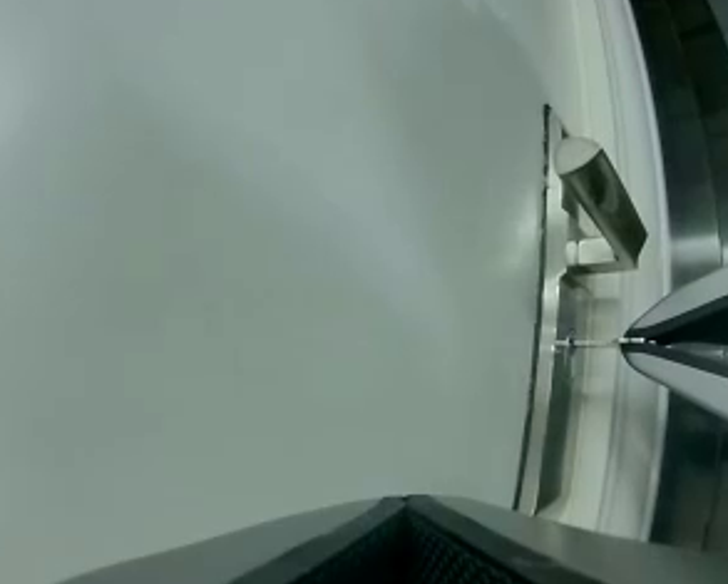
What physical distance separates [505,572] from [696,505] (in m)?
0.599

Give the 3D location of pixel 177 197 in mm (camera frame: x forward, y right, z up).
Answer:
(111, -58, 30)

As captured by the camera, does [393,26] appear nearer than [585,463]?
Yes

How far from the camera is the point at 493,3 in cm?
24.6

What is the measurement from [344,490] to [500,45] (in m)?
0.308

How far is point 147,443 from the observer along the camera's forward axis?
3.92 inches

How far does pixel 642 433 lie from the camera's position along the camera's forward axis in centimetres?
26.9

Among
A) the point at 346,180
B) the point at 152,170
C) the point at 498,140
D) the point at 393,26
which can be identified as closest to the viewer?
the point at 152,170

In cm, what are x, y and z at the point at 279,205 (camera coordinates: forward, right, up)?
(13.3, -3.1, 3.1)

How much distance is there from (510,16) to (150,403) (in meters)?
0.360

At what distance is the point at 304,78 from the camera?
142mm

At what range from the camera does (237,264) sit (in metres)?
0.122

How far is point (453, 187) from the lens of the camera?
0.640 feet

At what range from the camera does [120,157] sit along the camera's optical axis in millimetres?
101

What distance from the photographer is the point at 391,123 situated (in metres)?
0.170

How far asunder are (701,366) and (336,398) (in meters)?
0.201

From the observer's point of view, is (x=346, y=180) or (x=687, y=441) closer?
(x=346, y=180)

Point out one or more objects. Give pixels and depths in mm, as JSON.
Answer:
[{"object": "lock plate", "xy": [555, 267], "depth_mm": 245}, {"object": "key", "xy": [585, 344], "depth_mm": 254}]
